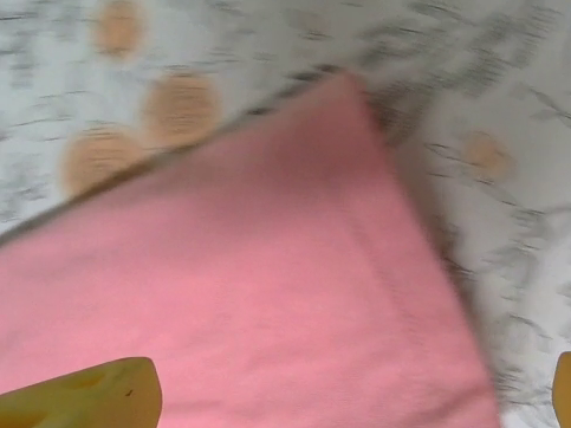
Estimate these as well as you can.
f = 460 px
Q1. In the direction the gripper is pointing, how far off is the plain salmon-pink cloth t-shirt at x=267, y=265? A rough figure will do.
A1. Approximately 7 cm.

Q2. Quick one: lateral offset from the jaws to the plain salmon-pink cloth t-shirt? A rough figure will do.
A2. 3 cm left.

